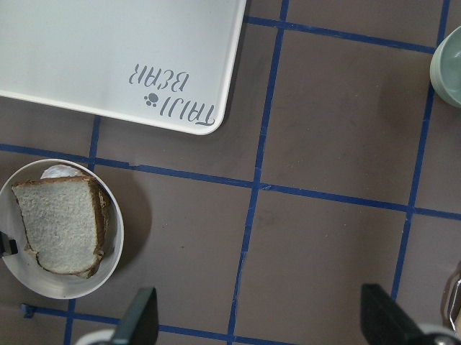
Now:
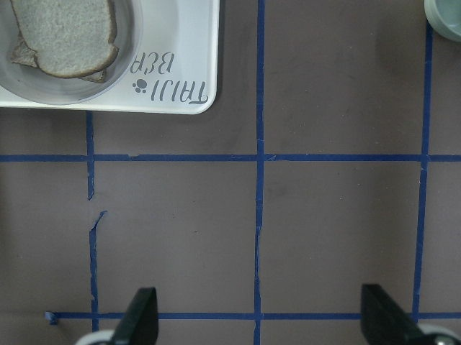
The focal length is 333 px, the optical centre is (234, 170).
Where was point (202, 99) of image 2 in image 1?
[209, 121]
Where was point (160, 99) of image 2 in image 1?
[169, 115]
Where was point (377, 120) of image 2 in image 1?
[371, 167]
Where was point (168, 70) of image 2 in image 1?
[180, 89]
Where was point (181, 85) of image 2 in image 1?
[190, 105]
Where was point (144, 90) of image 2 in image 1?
[154, 104]
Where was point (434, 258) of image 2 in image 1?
[406, 306]
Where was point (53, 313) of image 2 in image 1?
[29, 307]
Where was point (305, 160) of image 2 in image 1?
[298, 195]
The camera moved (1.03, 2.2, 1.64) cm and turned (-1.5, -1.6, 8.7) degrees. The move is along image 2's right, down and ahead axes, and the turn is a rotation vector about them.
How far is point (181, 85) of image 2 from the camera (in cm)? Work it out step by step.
In image 1: (190, 105)
Lens distortion: small
Without the rotation = (190, 105) rotated by (1.5, 1.6, -8.7) degrees = (189, 103)
Shift in y = 103 - 85 = 18 px
Pixels from centre = 103 - 170 = -67 px
Depth = (focal length × move down - pixels from centre × move ahead) / shift = (333 × 2.2 - (-67) × 1.64) / 18 = (732.6 - (-109.88)) / 18 = 842.48 / 18 = 46.8 cm
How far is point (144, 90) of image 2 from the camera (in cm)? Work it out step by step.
In image 1: (154, 104)
Lens distortion: small
Without the rotation = (154, 104) rotated by (1.5, 1.6, -8.7) degrees = (154, 108)
Shift in y = 108 - 90 = 18 px
Pixels from centre = 108 - 170 = -62 px
Depth = (focal length × move down - pixels from centre × move ahead) / shift = (333 × 2.2 - (-62) × 1.64) / 18 = (732.6 - (-101.68)) / 18 = 834.28 / 18 = 46.3 cm
